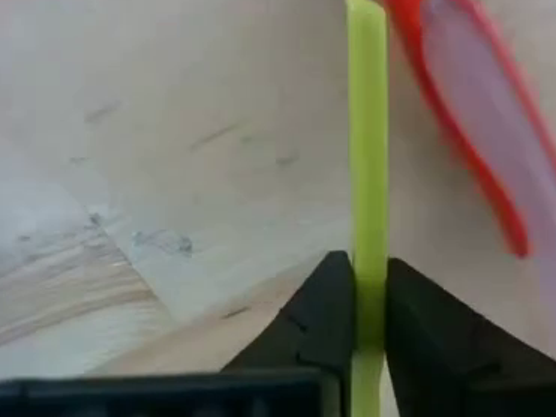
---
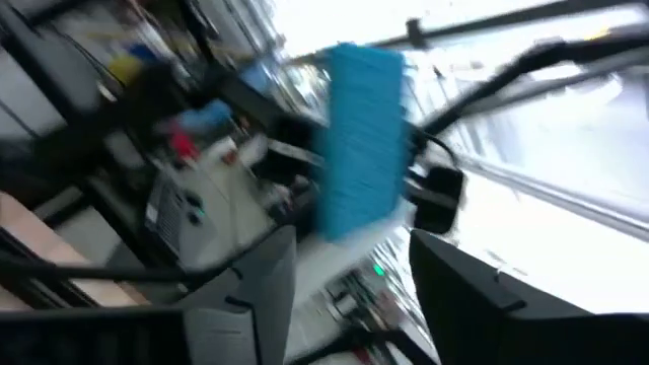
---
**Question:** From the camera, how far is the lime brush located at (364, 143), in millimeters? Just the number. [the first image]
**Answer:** 89

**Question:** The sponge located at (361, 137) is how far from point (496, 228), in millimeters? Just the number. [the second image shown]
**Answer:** 3485

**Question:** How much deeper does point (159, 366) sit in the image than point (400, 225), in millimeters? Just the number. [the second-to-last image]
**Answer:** 23

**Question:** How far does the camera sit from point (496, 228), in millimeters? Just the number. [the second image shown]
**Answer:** 3218

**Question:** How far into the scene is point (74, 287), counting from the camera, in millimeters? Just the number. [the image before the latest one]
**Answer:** 141

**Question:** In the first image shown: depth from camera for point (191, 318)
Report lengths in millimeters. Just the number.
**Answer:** 144

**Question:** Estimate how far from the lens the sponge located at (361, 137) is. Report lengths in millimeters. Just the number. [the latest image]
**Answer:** 179

